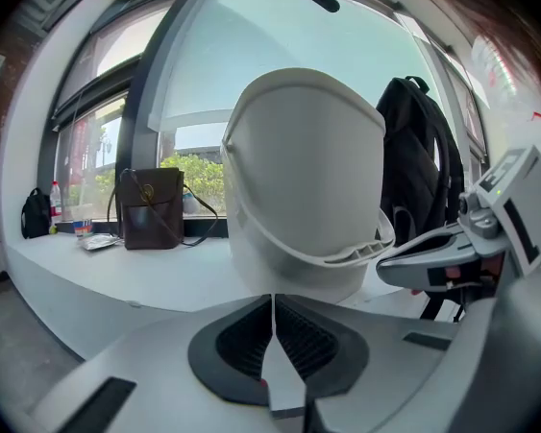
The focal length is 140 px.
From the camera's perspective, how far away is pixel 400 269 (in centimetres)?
10.8

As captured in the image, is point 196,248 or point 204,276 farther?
point 196,248

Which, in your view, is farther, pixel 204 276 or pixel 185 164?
pixel 185 164

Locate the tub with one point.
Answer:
(298, 171)

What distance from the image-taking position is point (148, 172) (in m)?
0.279

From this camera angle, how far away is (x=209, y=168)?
0.450 meters

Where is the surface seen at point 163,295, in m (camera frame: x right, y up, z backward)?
(-0.134, -0.097, -0.142)

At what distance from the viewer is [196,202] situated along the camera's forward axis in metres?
0.353

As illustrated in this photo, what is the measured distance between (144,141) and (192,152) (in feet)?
0.522

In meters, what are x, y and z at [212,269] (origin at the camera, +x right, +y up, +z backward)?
(-0.094, -0.085, -0.218)

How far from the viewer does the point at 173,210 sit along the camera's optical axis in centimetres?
29.7

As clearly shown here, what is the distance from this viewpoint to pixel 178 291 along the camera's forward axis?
0.506ft

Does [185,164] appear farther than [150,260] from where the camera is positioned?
Yes

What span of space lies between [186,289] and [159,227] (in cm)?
19.5

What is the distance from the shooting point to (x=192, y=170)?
1.456ft

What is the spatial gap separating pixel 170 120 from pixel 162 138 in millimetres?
69

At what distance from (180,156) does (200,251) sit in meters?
0.350

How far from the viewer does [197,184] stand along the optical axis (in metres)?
0.452
